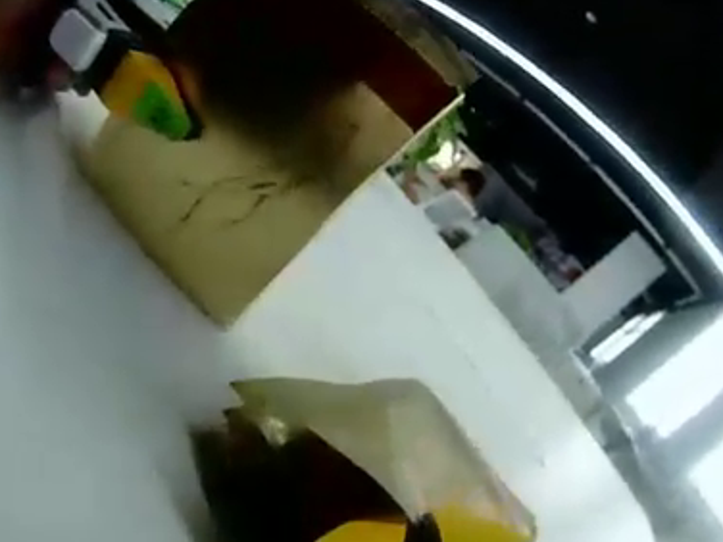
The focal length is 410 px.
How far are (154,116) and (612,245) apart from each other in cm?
559.8

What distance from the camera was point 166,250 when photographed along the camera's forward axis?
0.190 m

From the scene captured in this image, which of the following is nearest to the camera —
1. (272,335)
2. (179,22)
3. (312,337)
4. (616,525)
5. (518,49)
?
(179,22)

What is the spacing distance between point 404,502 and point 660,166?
434.6 centimetres

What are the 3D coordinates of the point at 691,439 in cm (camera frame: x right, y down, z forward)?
(220.6, 107.3, 191.2)

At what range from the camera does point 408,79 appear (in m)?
0.149

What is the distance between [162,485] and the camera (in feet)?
0.373

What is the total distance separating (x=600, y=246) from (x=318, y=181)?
18.106 feet

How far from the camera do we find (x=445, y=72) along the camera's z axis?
0.148m

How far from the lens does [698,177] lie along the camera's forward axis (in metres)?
2.707

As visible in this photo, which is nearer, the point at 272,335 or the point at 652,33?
the point at 272,335

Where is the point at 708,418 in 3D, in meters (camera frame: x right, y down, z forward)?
(2.422, 0.959, 1.961)

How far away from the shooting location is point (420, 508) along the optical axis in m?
0.109

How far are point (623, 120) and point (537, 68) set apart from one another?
3.599 feet

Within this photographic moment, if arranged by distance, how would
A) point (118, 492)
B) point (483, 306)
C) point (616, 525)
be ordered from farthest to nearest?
point (483, 306), point (616, 525), point (118, 492)

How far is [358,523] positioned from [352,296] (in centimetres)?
26.7

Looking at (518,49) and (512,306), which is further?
(518,49)

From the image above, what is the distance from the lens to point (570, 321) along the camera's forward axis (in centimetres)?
115.2

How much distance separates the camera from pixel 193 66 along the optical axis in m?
0.160

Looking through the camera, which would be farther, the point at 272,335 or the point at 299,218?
the point at 272,335

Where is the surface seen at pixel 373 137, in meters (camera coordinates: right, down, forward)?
(0.004, -0.054, 0.159)

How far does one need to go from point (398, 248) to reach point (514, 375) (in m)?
0.283

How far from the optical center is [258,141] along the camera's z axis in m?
0.167
